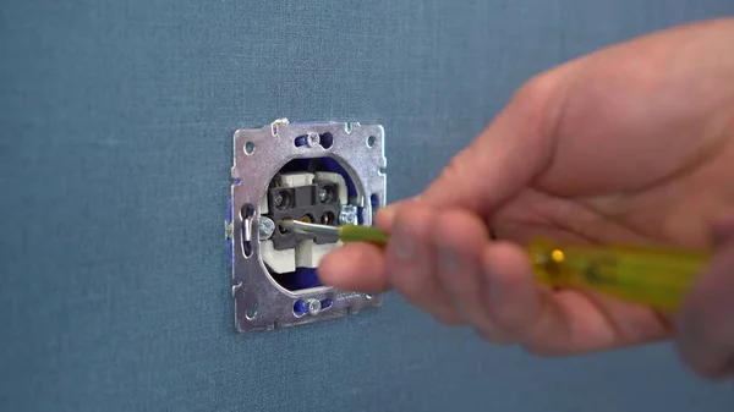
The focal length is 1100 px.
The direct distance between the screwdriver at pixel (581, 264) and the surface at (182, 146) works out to 22.1 centimetres.
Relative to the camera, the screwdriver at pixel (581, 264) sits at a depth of 43.9 centimetres.
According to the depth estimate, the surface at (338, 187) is 63.1 centimetres from the camera.
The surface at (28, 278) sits 52.1 centimetres from the camera.
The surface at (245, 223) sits 58.1 centimetres from the camera.
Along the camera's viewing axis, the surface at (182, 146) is 55.7 centimetres out.
